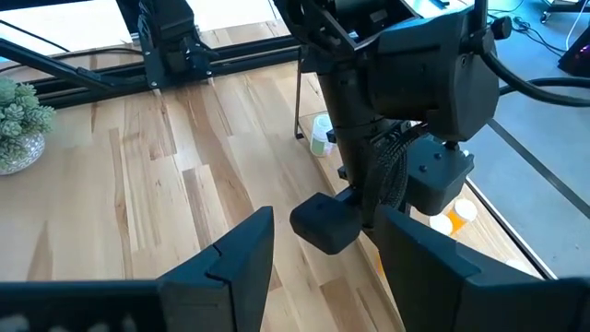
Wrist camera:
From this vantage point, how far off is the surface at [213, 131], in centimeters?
I'd estimate 54.5 centimeters.
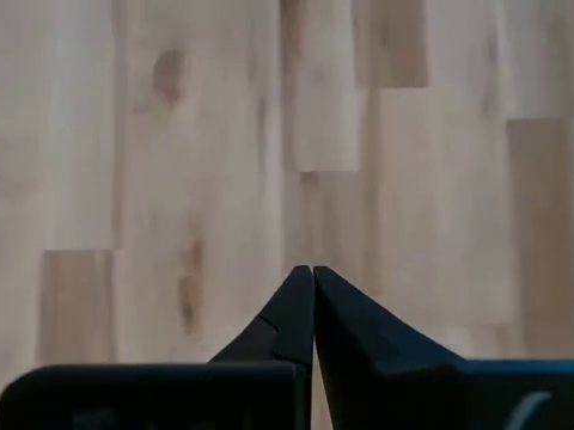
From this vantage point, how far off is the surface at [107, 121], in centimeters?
I'd estimate 21.9 centimeters.
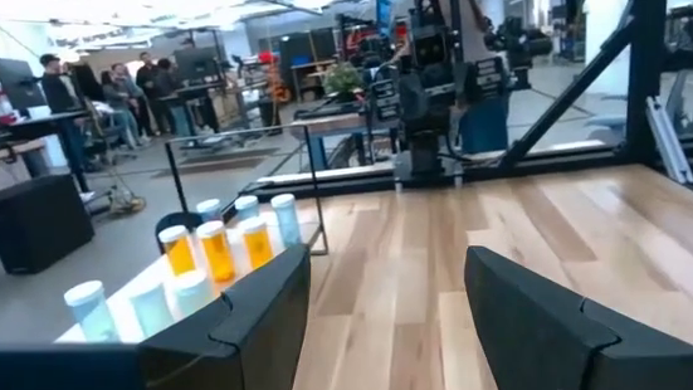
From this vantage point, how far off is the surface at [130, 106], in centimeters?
I'd estimate 474.5 centimeters.
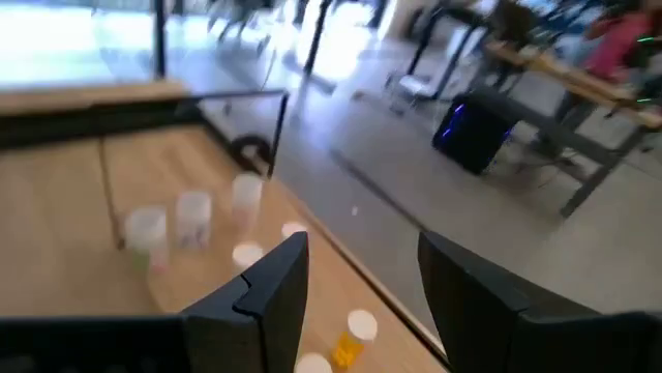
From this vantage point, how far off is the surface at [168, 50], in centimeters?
I'd estimate 278.1 centimeters.
